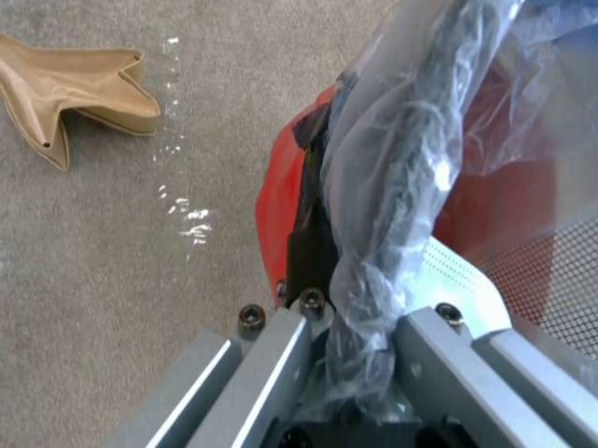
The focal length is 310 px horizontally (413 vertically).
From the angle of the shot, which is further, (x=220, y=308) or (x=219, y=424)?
(x=220, y=308)

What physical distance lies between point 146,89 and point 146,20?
0.210ft

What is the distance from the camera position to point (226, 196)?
0.411 meters

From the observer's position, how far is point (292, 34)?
481 millimetres

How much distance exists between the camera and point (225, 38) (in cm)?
44.5

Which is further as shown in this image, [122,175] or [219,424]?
[122,175]

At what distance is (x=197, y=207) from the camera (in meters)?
0.393

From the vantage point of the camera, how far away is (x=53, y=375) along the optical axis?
31.0cm

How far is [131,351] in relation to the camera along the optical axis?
335mm

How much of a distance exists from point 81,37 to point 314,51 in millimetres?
319

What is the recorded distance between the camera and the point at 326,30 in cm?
50.7

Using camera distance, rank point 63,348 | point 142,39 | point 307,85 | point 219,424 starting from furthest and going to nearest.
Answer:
point 307,85
point 142,39
point 63,348
point 219,424

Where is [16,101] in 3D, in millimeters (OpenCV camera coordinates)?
(-267, -87, 286)

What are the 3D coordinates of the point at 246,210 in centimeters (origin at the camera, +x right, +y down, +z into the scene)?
(-7.0, -1.4, 41.8)

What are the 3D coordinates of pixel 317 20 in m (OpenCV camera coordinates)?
(0.031, -0.252, 0.500)

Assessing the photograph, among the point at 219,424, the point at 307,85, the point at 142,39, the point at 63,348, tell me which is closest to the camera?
the point at 219,424

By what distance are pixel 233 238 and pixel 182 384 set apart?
334 mm

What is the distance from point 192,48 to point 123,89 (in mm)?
132

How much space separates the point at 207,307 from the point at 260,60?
11.20 inches

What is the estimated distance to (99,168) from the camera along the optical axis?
359 mm

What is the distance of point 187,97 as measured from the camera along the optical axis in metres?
0.416

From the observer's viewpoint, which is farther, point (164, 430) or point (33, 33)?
point (33, 33)

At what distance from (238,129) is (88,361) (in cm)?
27.7
